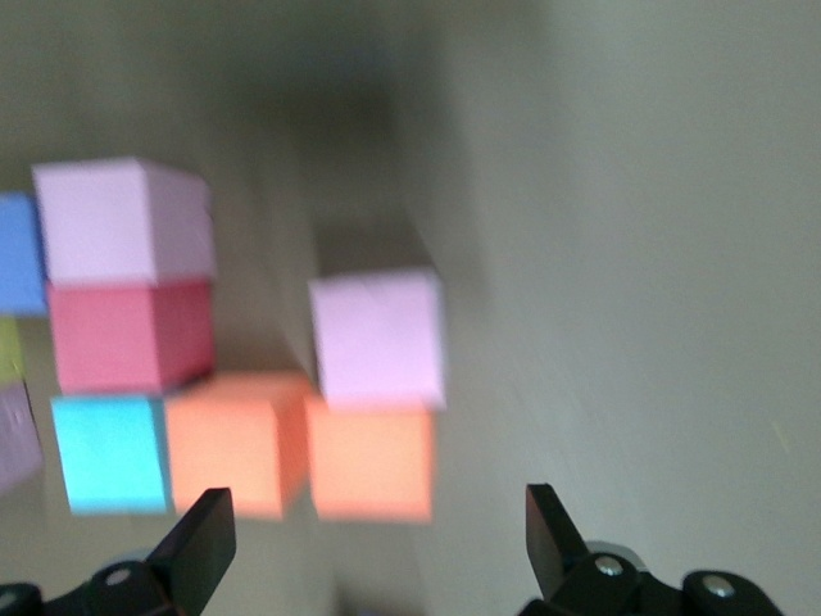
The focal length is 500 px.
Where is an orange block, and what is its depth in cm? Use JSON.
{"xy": [372, 454], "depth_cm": 25.1}
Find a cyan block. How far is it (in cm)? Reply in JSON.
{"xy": [109, 435], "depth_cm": 26.4}
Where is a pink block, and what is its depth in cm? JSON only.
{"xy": [123, 218], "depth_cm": 25.1}
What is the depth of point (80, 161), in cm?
31.3
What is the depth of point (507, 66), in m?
0.28
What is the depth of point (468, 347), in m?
0.30
